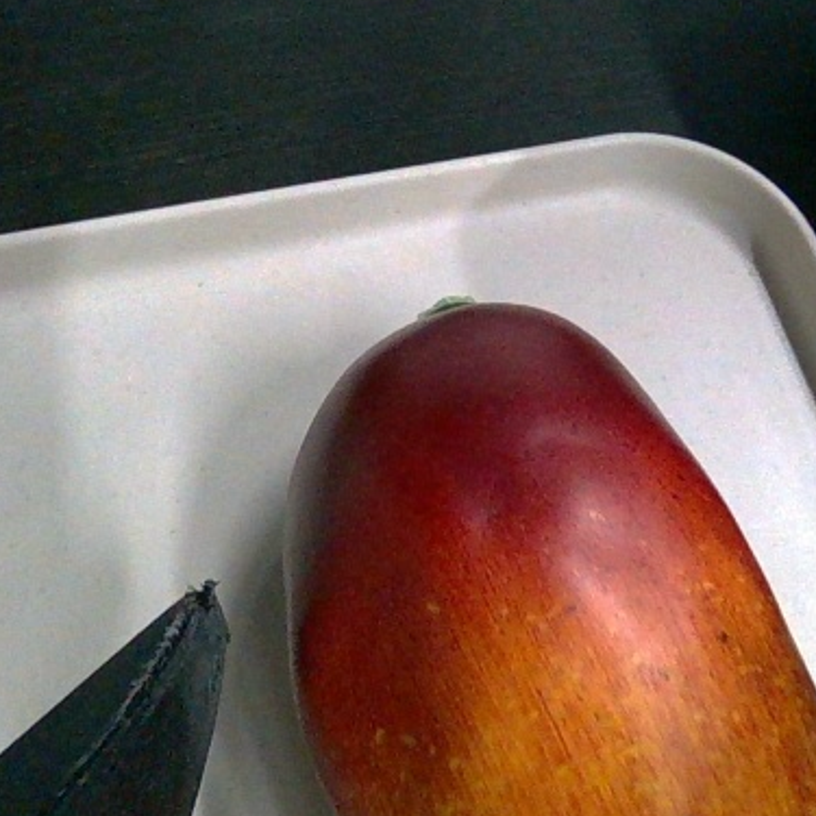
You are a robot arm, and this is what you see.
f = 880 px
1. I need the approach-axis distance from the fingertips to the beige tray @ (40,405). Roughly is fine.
Still 6 cm.
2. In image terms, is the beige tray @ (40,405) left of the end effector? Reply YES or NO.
YES
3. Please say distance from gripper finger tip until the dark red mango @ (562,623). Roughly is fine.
My estimate: 1 cm.
